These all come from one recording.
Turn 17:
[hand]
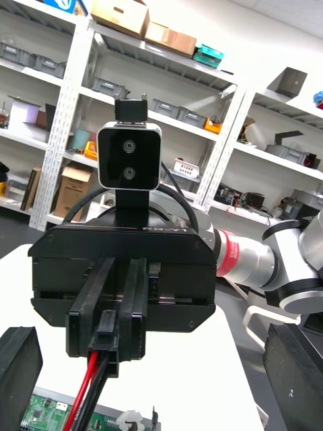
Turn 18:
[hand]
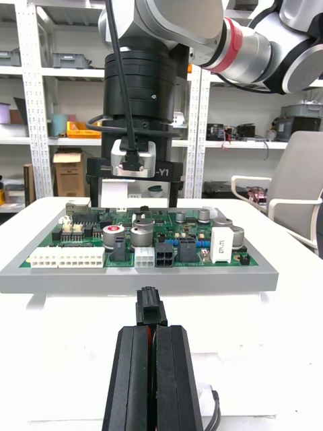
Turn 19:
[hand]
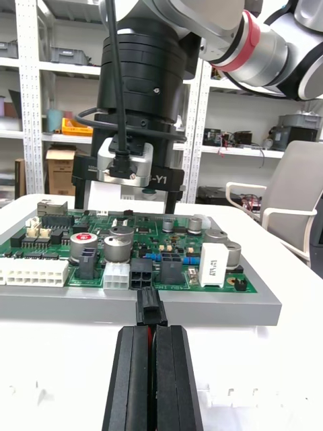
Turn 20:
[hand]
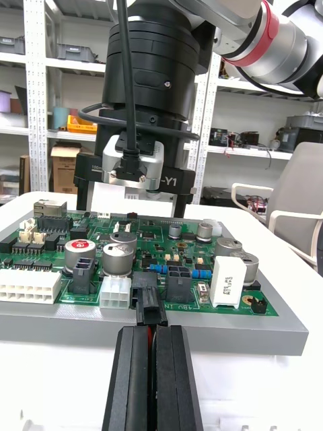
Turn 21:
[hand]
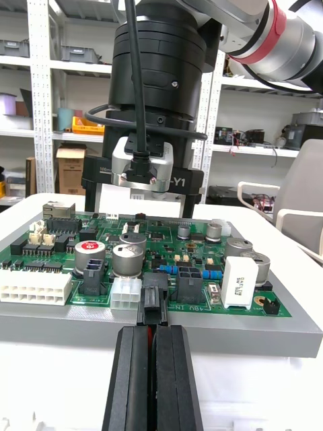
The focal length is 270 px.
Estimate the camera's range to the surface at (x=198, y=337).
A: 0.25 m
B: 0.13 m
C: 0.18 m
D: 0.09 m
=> B
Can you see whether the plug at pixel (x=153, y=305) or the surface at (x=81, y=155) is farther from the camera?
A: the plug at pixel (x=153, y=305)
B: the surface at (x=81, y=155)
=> B
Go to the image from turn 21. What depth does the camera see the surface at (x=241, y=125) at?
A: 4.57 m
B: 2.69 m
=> B
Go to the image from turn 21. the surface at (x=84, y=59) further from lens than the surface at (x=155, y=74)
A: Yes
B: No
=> A
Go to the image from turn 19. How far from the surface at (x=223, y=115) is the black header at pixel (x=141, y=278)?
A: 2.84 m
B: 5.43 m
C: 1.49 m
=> A
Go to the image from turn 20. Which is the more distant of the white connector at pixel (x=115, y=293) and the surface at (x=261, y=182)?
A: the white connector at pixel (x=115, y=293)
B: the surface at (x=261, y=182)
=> B
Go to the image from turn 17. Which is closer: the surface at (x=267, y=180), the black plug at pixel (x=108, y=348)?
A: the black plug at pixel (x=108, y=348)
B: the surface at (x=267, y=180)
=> A
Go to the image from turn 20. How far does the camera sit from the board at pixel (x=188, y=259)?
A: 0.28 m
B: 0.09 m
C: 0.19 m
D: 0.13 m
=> C
